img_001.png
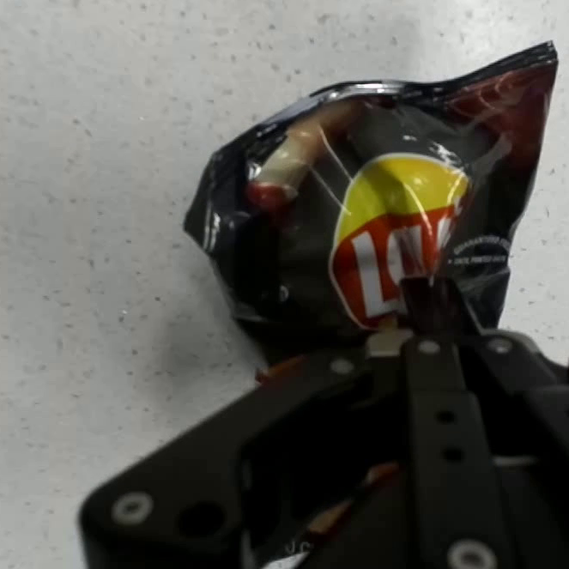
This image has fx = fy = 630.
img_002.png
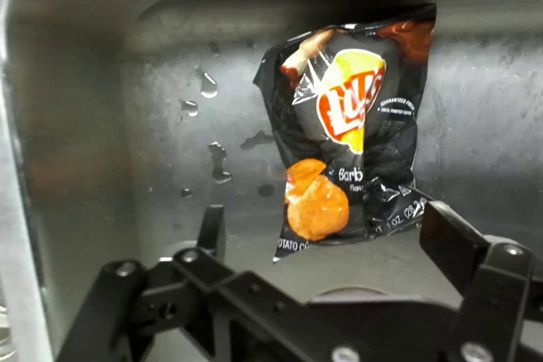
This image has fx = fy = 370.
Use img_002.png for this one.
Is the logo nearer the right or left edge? right
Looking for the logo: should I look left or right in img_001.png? right
